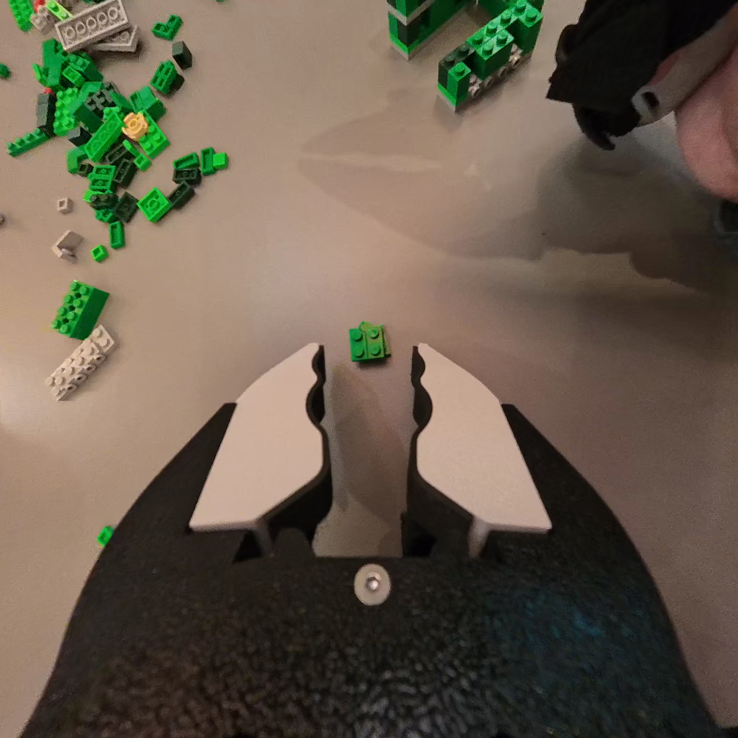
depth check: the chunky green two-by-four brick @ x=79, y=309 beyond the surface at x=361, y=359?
yep

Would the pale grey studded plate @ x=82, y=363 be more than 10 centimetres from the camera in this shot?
yep

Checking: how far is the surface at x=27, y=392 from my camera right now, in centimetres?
18.9 centimetres

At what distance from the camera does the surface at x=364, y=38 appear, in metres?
0.182 metres

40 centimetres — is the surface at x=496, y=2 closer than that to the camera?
yep

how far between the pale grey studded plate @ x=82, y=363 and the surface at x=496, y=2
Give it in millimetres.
298 millimetres

